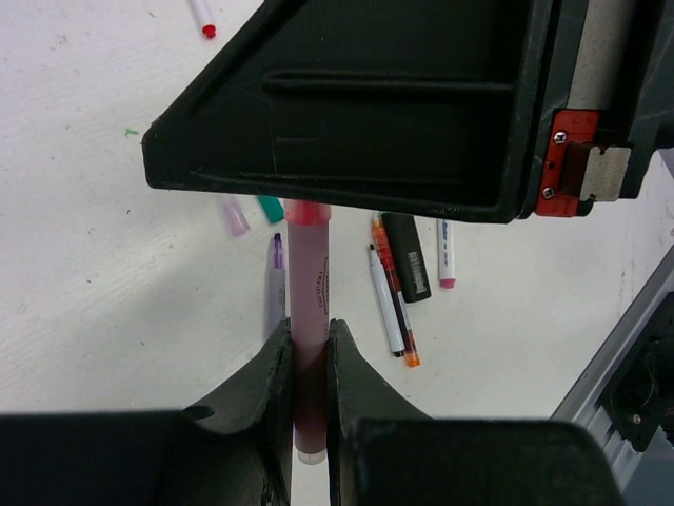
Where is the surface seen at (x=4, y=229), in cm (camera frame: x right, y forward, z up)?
(-18.5, 22.1, 1.5)

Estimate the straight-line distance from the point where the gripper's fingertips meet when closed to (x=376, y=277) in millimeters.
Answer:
171

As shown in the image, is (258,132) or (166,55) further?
(166,55)

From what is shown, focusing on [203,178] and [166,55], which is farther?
[166,55]

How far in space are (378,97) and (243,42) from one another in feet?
0.097

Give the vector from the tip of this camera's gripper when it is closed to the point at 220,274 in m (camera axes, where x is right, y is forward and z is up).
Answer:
(-0.072, 0.120, 0.013)

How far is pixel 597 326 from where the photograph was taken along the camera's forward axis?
43.1 cm

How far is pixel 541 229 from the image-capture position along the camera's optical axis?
1.370ft

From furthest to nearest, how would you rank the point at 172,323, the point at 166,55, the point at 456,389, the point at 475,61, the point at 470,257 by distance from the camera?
the point at 470,257, the point at 456,389, the point at 166,55, the point at 172,323, the point at 475,61

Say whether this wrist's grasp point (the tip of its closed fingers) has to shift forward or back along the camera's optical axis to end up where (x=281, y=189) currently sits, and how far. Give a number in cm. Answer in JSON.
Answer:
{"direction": "back", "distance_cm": 5.9}

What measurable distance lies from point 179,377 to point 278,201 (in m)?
0.130

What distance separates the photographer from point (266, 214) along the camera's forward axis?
0.944ft

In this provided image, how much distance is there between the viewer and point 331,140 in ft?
0.284

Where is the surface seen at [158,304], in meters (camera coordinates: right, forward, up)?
(-0.113, 0.249, -0.029)

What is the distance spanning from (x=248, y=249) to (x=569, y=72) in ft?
0.776

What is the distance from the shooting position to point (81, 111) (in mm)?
248

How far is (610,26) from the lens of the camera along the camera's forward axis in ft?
0.215

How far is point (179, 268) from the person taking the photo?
0.258 m

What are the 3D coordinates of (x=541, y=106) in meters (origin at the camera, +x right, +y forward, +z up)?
(0.034, 0.069, 0.025)

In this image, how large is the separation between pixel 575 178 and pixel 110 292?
0.808ft

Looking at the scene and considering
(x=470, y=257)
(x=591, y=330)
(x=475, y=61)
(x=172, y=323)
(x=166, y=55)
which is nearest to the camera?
(x=475, y=61)

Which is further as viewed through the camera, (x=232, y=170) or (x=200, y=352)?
(x=200, y=352)

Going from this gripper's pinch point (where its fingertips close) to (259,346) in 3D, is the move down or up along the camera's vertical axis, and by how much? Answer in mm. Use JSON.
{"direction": "down", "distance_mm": 35}

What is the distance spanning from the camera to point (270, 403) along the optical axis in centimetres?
7.9

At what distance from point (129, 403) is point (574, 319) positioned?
403 mm

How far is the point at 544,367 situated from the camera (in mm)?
386

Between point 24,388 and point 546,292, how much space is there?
0.416m
